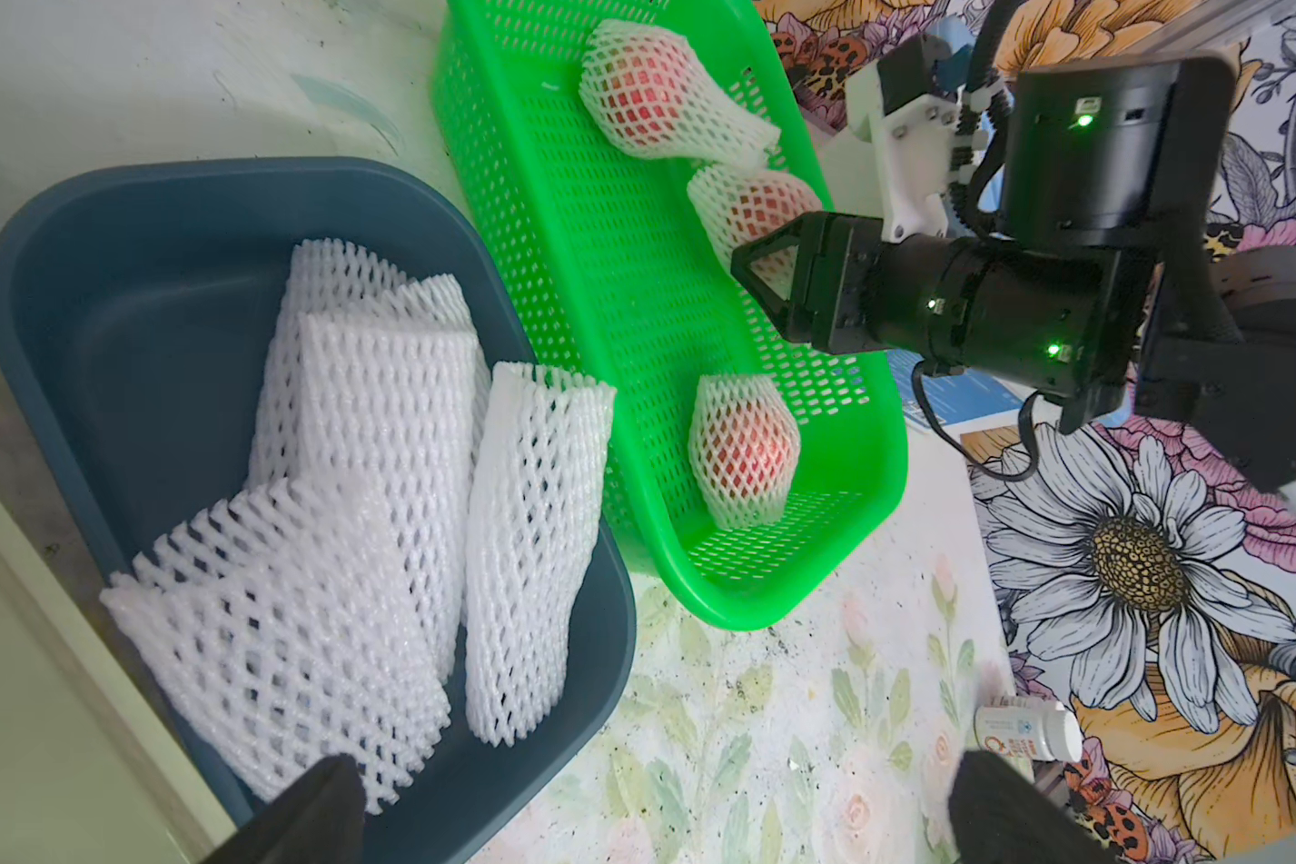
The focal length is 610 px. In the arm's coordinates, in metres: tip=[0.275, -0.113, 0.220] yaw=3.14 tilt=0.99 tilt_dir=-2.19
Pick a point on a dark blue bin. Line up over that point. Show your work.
Dark blue bin: pixel (123, 247)
Going straight down, the gripper lands at: (383, 715)
Error right in the picture ≈ -0.089 m
Error up in the picture ≈ 0.147 m
Picture right, in the arm's axes = (cos(yaw), sin(yaw)) = (cos(3.14), sin(3.14)) = (-1.000, 0.002)
Picture up, in the arm's axes = (-sin(yaw), cos(yaw)) = (-0.002, -1.000)
Move = error right * picture right + error up * picture up = -0.089 * (-1.000, 0.002) + 0.147 * (-0.002, -1.000) = (0.089, -0.147) m
Target = tip + move = (0.275, -0.113) + (0.089, -0.147) = (0.364, -0.260) m
Distance to move = sqrt(0.089^2 + (-0.147)^2) = 0.172 m
Already lined up (within 0.02 m)? 0.172 >= 0.02, so no
